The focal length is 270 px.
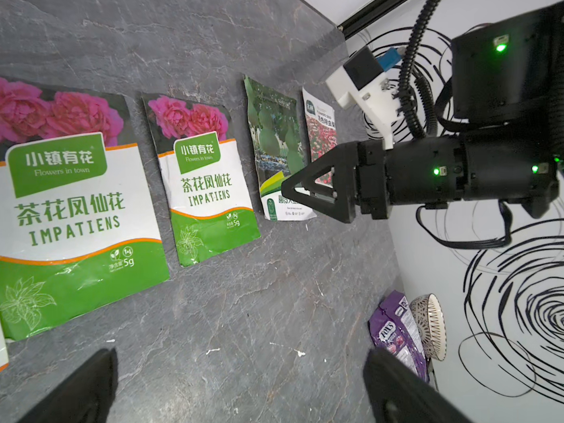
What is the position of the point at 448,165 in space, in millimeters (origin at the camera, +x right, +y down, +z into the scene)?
(134, -36, 248)

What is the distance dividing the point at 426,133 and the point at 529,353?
1.908 ft

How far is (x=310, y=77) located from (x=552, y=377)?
69.2cm

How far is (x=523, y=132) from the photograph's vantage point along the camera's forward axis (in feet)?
0.771

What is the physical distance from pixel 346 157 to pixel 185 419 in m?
0.241

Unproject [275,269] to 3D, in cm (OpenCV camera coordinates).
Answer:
(-1.0, 6.4, 32.6)

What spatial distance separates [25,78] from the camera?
0.153 metres

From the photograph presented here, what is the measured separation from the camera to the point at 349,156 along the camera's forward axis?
24.7 cm

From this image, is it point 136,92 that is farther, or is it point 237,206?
point 237,206

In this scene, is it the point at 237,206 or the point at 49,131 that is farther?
the point at 237,206

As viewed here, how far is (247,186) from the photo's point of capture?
1.021 ft

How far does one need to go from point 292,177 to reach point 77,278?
0.204 metres

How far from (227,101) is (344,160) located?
15.3 centimetres

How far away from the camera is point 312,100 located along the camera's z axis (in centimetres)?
47.4

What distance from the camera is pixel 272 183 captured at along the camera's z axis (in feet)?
1.110

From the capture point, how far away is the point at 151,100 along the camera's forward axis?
0.218 m

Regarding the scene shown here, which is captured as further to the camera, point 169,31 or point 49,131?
point 169,31

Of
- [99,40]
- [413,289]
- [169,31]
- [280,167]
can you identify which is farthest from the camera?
[413,289]

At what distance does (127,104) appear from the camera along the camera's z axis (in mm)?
208

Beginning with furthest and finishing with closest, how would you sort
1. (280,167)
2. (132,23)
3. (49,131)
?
1. (280,167)
2. (132,23)
3. (49,131)

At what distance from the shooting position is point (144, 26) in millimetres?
232

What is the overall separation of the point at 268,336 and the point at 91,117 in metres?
0.257

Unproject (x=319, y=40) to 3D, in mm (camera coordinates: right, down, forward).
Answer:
(70, -320, 546)
